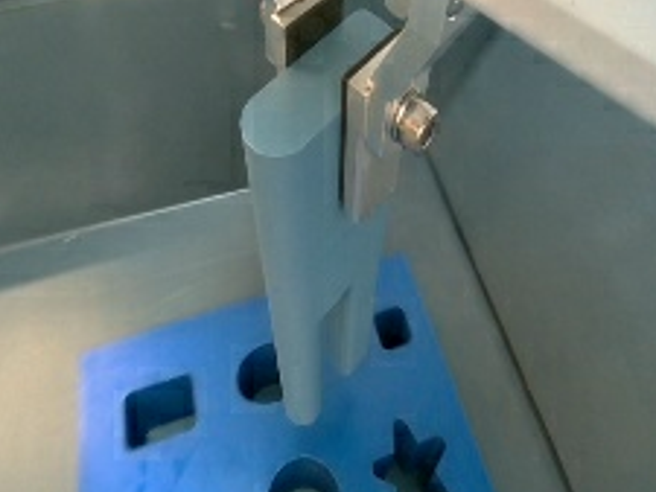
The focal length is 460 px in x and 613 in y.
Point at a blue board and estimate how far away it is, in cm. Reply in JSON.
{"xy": [176, 461], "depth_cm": 26.5}
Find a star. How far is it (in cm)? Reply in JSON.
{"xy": [412, 467], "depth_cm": 28.9}
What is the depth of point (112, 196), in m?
0.397
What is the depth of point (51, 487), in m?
0.304
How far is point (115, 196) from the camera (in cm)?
39.7
